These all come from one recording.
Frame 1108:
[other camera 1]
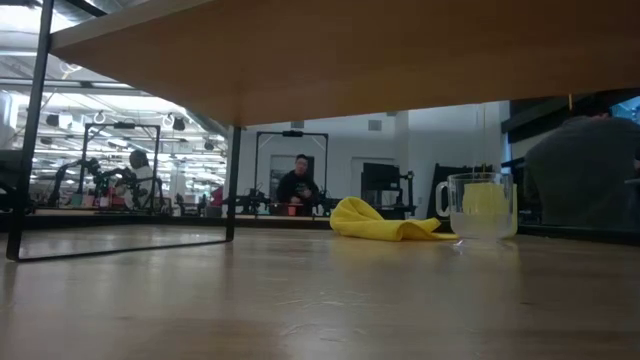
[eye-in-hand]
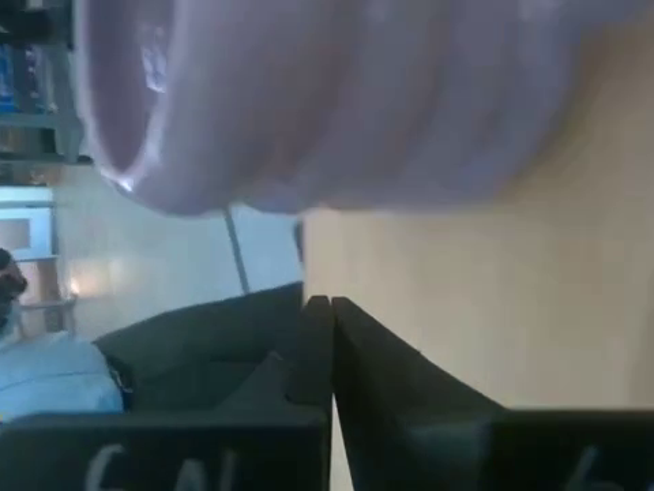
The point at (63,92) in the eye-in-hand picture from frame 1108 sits 309 centimeters from the camera.
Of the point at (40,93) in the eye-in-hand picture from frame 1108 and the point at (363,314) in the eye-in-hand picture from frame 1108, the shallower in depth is the point at (363,314) in the eye-in-hand picture from frame 1108.
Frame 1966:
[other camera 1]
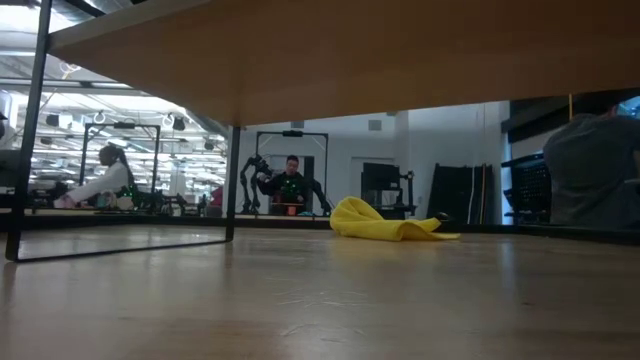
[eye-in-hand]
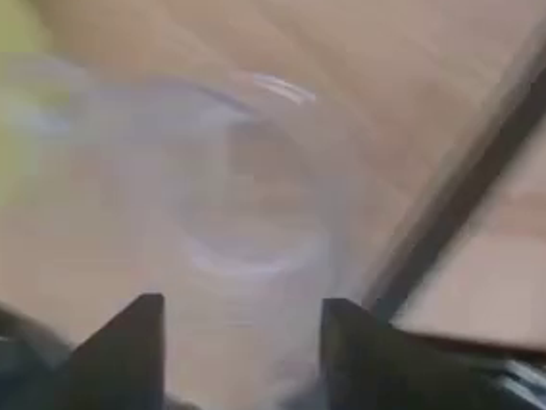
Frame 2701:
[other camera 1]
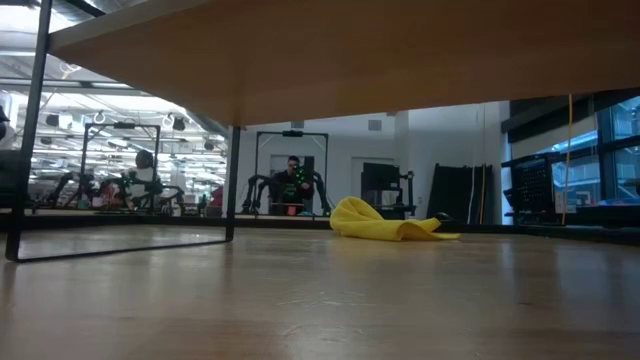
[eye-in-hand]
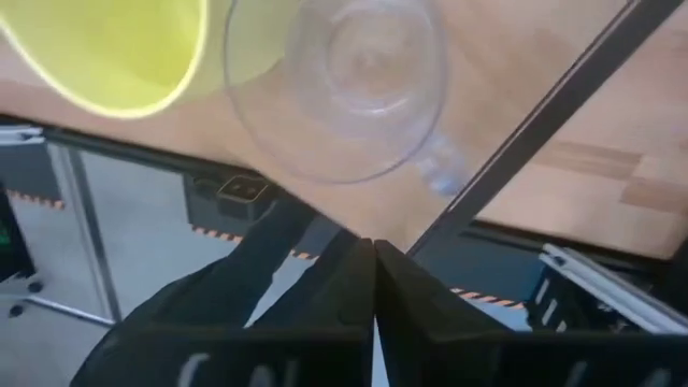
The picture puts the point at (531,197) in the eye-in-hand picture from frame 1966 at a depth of 36 centimeters.
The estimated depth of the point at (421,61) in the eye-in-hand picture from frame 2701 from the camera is 18 centimeters.
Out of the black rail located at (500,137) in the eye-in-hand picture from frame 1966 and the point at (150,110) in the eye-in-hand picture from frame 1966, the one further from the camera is the point at (150,110) in the eye-in-hand picture from frame 1966.
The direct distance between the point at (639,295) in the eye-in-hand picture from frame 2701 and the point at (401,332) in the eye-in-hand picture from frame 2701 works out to 34 centimeters.
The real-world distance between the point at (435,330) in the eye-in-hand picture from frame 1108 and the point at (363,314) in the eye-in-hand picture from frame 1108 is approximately 8 centimeters.
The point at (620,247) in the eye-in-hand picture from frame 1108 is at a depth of 12 centimeters.
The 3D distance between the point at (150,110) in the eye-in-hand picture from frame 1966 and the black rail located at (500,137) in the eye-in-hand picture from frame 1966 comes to 11 centimeters.
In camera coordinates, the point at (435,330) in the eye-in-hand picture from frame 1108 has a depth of 16 centimeters.
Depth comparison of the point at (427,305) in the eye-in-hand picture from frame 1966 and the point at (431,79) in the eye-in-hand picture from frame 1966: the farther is the point at (427,305) in the eye-in-hand picture from frame 1966.
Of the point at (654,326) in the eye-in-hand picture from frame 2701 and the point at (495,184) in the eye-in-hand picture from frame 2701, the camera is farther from the point at (654,326) in the eye-in-hand picture from frame 2701.
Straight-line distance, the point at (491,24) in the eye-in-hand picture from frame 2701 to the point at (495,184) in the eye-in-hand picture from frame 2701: 8 centimeters.
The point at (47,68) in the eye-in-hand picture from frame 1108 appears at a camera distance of 302 centimeters.
